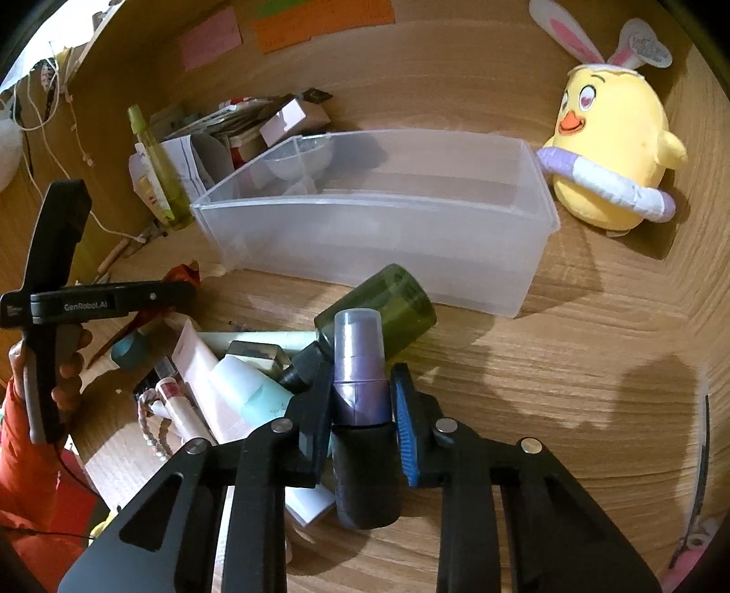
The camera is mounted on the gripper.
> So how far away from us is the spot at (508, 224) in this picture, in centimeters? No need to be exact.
It's 12 centimeters away.
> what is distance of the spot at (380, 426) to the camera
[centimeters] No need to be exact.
Depth: 10 centimeters.
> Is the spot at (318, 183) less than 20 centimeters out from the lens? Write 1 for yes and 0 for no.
0
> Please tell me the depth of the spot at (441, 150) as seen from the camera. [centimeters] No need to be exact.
24 centimeters or so.
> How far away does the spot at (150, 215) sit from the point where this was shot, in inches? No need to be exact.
About 17 inches.
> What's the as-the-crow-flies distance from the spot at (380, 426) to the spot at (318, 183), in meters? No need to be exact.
The distance is about 0.30 meters.
